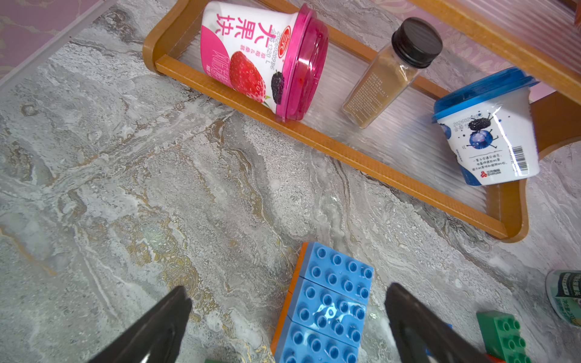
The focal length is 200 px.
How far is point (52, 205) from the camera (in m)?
0.183
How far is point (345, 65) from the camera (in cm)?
30.6
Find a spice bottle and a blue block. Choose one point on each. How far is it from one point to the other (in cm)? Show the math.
Spice bottle: pixel (414, 48), depth: about 17.3 cm
Blue block: pixel (329, 267), depth: about 18.6 cm
Offset in the image plane: about 19.3 cm
Depth offset = 18.6 - 17.3 = 1.3 cm
Distance = sqrt(offset in the image plane^2 + depth offset^2) = sqrt(19.3^2 + 1.3^2) = 19.3 cm
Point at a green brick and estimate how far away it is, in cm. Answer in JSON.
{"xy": [505, 344], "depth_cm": 22.6}
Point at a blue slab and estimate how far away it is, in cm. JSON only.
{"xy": [303, 345], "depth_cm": 16.2}
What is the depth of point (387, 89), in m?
0.209
